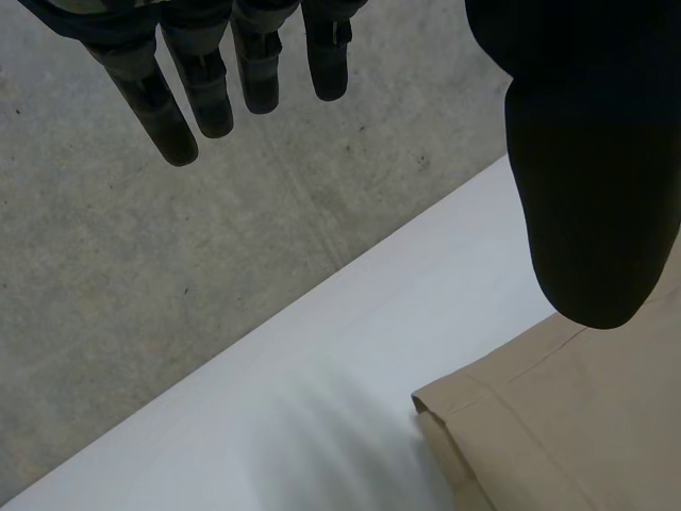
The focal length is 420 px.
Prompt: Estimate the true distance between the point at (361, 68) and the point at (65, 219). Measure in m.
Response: 0.451 m

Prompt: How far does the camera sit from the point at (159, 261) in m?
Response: 0.540 m

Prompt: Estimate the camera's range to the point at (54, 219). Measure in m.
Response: 0.485 m

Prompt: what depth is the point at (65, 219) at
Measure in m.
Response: 0.489 m

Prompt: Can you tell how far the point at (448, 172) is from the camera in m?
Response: 0.717 m

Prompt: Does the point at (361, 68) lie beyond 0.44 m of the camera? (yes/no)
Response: Yes

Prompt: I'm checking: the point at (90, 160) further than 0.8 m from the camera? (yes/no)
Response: No

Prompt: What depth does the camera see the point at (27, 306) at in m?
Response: 0.483 m

